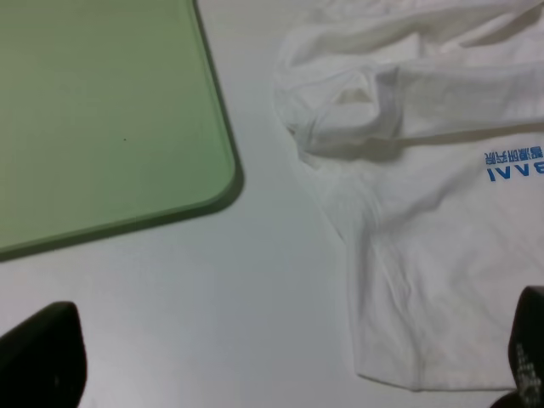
Q: When you look at this picture and think about how far things are from the camera, which would you say is nearer, the point at 530,364 or the point at 405,76?
A: The point at 530,364
Q: Can you tell how far the point at 467,14 is from the camera?
A: Roughly 400 millimetres
Q: Guess how far the point at 220,236 is from the lens.
A: Roughly 358 millimetres
Q: How far back from the lens is the point at 204,238?
A: Roughly 359 millimetres
